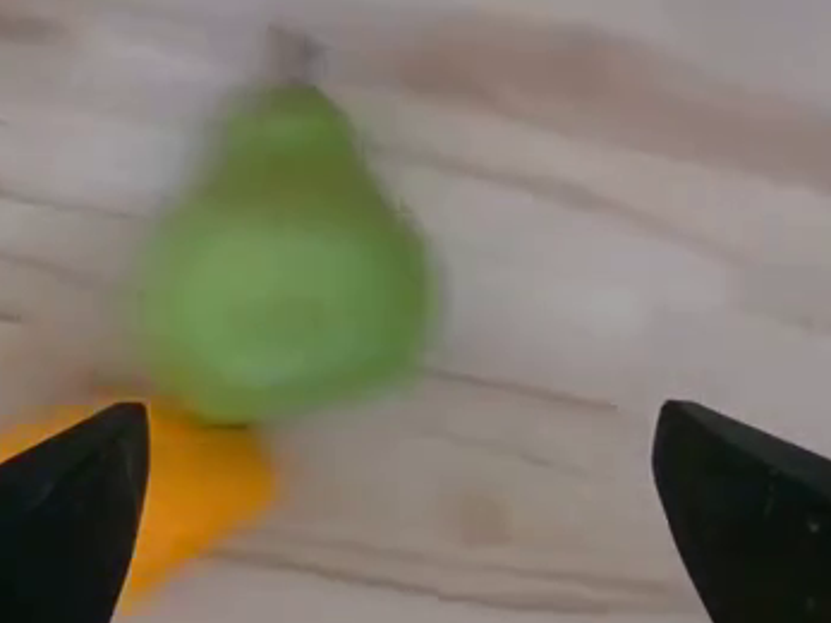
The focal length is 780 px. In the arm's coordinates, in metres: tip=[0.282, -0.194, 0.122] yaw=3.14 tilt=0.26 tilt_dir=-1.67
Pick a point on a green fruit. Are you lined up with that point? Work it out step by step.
Green fruit: at (283, 310)
Spot straight below the gripper: (362, 351)
Error right in the picture ≈ -0.018 m
Error up in the picture ≈ 0.010 m
Picture right, in the arm's axes = (cos(yaw), sin(yaw)) = (cos(3.14), sin(3.14)) = (-1.000, 0.002)
Picture up, in the arm's axes = (-sin(yaw), cos(yaw)) = (-0.002, -1.000)
Move = error right × picture right + error up × picture up = -0.018 × (-1.000, 0.002) + 0.010 × (-0.002, -1.000) = (0.018, -0.010) m
Goal = tip + move = (0.282, -0.194) + (0.018, -0.010) = (0.300, -0.204) m
Distance to move = √(0.018² + (-0.010)²) = 0.021 m
Lined up (within 0.02 m)? 0.021 ≥ 0.02, so no
